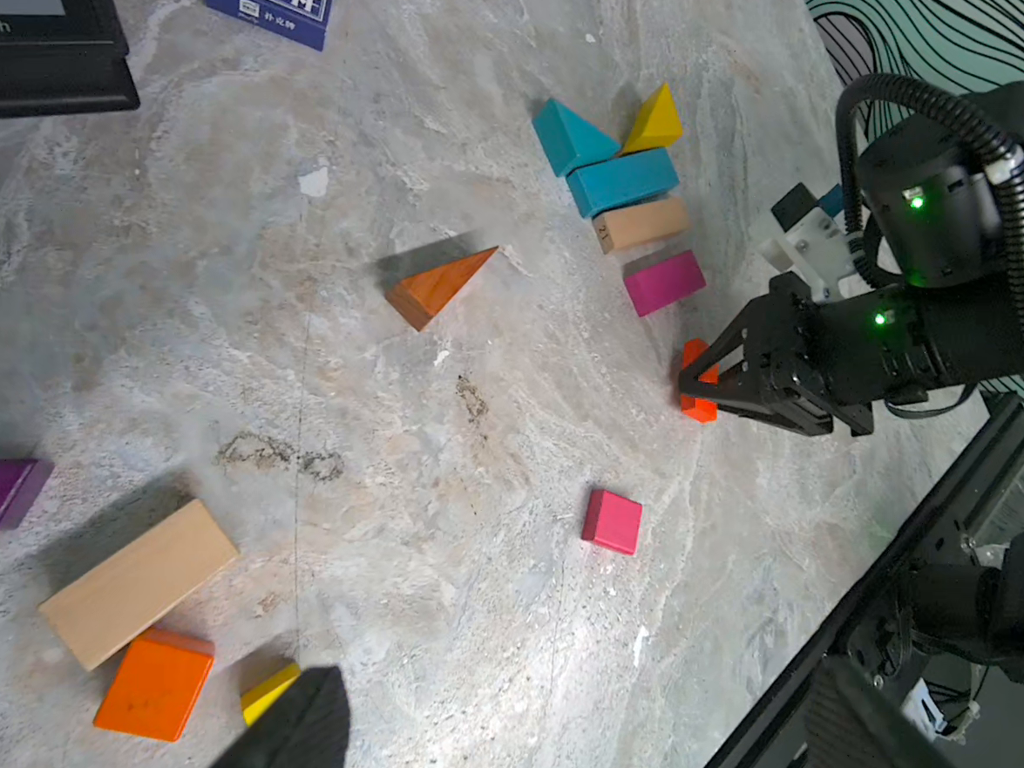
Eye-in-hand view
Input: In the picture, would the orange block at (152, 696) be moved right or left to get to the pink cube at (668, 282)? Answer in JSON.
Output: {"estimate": "right"}
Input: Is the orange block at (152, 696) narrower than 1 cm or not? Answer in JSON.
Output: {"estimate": false}
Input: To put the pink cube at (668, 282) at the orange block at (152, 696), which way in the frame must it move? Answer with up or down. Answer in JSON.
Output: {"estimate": "down"}
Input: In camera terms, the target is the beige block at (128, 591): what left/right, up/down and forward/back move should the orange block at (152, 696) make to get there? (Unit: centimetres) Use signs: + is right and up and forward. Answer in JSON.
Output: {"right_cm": -1.1, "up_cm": 3.6, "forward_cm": 0.3}
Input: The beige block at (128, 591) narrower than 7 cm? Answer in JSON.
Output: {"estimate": true}
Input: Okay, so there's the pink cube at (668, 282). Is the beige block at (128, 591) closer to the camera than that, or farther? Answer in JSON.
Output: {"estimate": "closer"}
